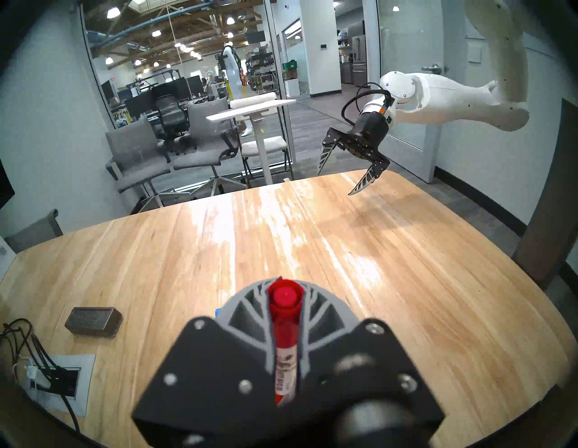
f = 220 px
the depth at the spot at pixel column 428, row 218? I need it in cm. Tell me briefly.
Looking through the camera, the spot at pixel column 428, row 218 is about 46.6 cm away.

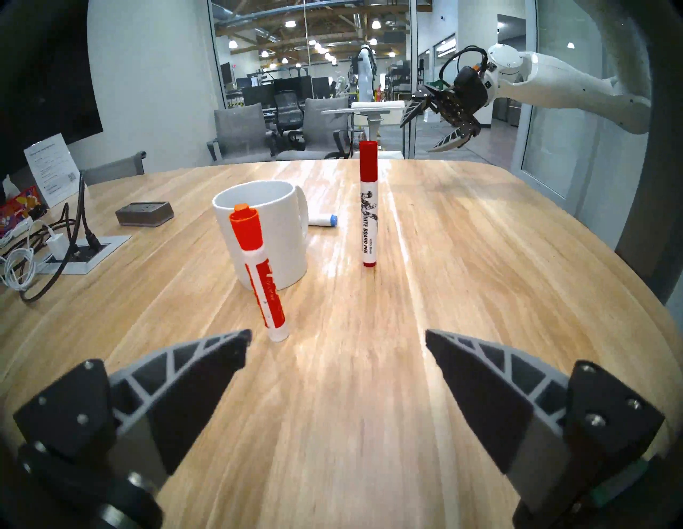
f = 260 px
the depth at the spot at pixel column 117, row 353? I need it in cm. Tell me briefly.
Looking through the camera, the spot at pixel column 117, row 353 is about 21.1 cm away.

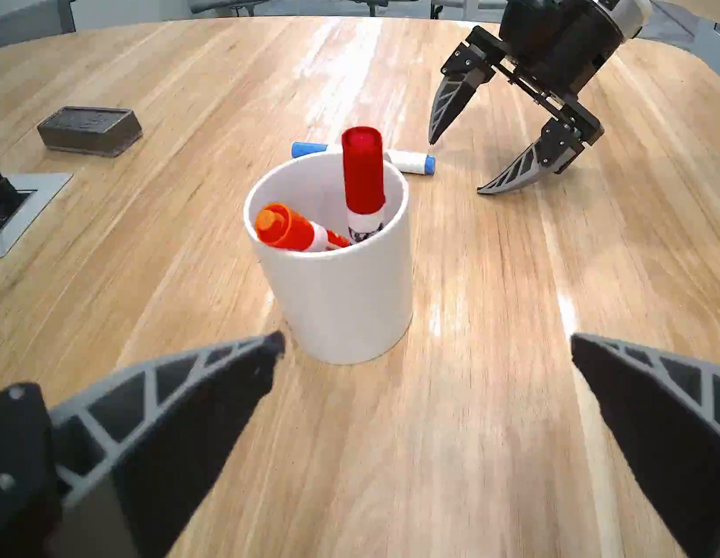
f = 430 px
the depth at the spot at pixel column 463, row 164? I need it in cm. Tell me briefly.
Looking through the camera, the spot at pixel column 463, row 164 is about 37.9 cm away.

